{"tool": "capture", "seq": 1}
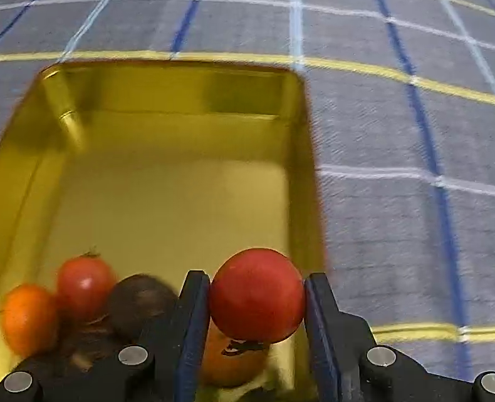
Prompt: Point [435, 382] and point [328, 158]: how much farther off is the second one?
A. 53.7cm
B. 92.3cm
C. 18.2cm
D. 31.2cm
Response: C.

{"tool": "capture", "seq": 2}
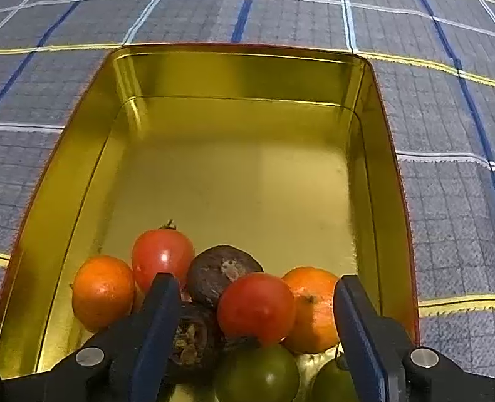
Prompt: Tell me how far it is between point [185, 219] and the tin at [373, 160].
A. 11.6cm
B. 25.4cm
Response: A.

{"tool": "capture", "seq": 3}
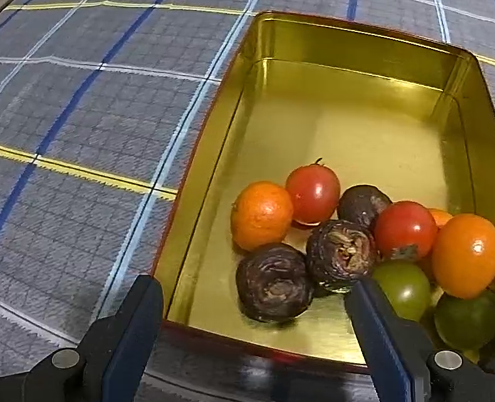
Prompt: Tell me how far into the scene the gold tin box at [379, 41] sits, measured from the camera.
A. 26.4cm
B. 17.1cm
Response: A.

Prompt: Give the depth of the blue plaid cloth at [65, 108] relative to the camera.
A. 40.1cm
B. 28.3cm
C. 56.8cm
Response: B.

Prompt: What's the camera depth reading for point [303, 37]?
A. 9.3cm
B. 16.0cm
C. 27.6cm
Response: C.

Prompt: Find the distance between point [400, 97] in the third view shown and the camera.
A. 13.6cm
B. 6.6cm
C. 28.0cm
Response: C.

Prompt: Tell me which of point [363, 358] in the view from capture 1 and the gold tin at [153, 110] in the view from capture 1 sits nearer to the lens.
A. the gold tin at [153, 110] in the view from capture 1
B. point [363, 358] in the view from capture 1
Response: B.

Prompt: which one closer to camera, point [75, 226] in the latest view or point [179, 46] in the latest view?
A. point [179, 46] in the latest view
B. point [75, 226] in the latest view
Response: B.

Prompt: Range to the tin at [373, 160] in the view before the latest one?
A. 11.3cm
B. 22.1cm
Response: B.

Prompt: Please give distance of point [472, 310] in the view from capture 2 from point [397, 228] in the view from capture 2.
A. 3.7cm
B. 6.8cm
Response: B.

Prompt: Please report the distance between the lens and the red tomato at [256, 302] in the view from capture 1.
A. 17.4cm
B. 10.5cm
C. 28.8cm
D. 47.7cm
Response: B.

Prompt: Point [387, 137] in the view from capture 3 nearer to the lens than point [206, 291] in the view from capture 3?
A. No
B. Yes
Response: A.

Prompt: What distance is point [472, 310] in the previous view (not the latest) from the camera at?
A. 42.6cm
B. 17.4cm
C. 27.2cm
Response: B.

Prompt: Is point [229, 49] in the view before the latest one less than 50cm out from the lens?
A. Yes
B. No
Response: A.

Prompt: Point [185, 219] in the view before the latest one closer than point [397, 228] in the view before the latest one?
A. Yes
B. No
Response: B.

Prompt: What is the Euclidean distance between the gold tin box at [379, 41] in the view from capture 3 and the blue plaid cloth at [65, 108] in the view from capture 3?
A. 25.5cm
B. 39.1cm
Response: A.

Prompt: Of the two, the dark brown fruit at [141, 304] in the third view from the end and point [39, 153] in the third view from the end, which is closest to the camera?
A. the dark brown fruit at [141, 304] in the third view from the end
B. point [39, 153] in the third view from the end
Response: A.

